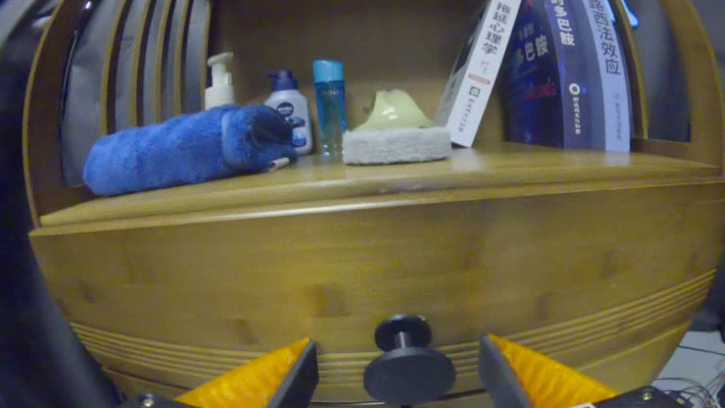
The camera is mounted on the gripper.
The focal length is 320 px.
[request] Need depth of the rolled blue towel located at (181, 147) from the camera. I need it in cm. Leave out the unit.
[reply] 19.5
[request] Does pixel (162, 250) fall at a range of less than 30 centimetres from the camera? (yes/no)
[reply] yes
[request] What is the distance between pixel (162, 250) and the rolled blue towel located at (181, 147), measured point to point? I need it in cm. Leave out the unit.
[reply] 9.4
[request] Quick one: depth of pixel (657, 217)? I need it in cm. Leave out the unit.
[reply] 12.7
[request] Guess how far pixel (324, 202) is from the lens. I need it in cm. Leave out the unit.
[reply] 13.7
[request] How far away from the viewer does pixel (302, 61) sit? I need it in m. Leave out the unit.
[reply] 0.451
